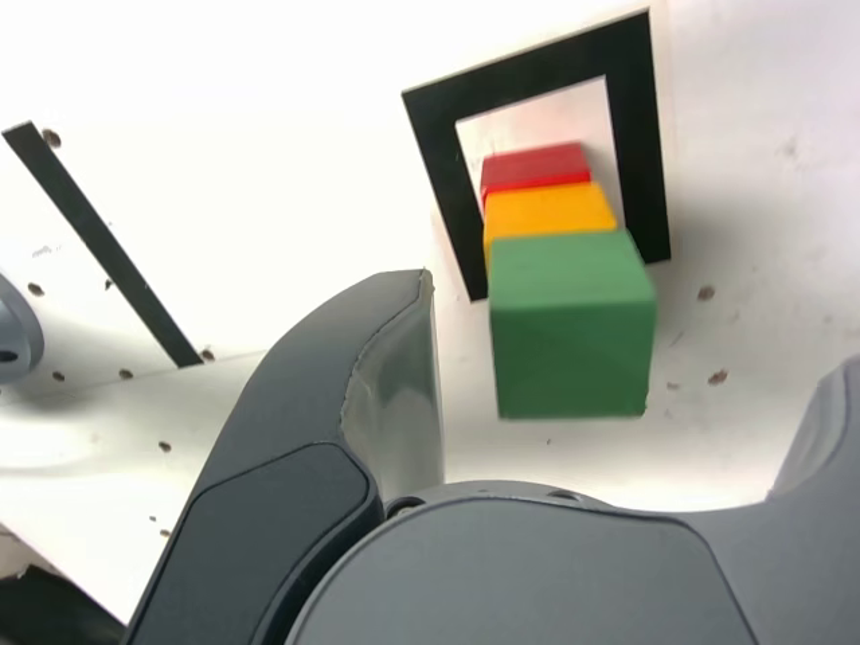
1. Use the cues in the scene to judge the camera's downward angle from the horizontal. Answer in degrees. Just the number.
54
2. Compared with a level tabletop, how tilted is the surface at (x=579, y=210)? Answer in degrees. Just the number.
90
